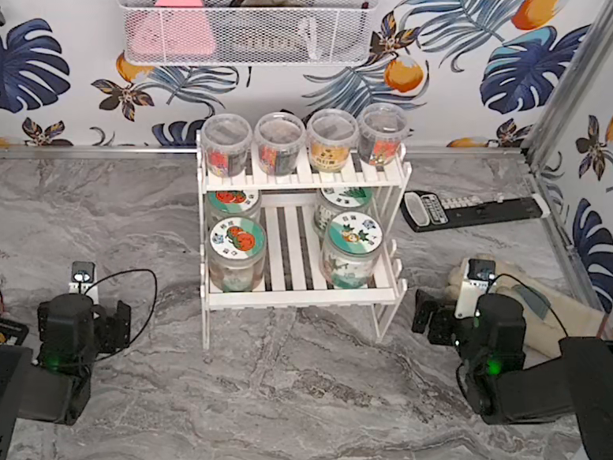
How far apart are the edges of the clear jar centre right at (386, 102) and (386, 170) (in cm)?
9.5
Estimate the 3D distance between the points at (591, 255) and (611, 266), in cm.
6.6
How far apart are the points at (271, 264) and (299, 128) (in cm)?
22.4
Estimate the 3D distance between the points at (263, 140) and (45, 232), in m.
0.534
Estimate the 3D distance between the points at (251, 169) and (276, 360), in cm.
32.5
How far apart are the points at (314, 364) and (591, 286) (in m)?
0.571
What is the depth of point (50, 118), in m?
1.226
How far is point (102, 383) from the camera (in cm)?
92.6
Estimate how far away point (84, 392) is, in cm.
74.8
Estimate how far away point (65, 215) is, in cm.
113.8
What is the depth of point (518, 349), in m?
0.753
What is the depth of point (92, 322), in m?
0.790
